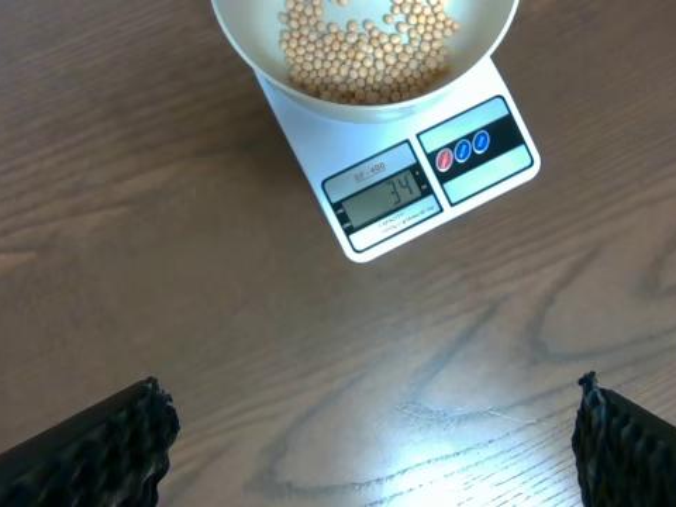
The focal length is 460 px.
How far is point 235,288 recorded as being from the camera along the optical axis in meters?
0.330

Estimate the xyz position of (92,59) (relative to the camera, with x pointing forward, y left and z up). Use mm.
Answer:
(356, 182, 144)

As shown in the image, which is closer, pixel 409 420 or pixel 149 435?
pixel 149 435

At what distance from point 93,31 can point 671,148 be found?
440 millimetres

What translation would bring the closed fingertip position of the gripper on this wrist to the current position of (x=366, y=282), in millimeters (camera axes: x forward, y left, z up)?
(229, -13, 13)

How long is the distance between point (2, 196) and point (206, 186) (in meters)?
0.147

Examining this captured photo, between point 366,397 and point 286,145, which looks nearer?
point 366,397

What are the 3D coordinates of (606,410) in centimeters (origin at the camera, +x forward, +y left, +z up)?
(8.9, -5.5, -3.2)

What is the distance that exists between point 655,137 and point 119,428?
37.9 cm

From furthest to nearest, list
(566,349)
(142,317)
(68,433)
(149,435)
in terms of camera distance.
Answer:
1. (142,317)
2. (566,349)
3. (149,435)
4. (68,433)

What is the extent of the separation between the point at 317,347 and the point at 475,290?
0.387 feet

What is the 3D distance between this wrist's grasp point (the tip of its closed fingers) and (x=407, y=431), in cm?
23.8

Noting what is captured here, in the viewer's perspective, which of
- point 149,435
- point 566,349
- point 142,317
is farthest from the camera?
point 142,317

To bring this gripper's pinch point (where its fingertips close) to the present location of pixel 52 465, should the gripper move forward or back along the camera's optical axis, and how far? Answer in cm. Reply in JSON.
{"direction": "back", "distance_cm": 2.4}

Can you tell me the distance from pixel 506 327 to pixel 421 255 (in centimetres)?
7.8

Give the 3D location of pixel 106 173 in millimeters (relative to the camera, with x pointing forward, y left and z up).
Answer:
(346, 166, 57)

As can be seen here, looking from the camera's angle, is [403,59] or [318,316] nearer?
[403,59]

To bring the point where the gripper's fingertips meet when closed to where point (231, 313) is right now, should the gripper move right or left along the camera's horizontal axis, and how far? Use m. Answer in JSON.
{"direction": "left", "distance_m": 0.082}

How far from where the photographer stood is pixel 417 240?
0.323 m

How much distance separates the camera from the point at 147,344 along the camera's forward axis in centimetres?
33.1

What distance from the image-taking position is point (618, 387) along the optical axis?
303mm

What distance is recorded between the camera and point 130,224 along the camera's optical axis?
34.1cm

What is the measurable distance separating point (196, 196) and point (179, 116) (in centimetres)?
6.2

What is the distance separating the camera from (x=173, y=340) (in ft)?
1.084

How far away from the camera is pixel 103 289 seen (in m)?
0.338

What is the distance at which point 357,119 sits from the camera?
0.848 feet

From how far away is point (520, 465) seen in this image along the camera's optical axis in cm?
30.3
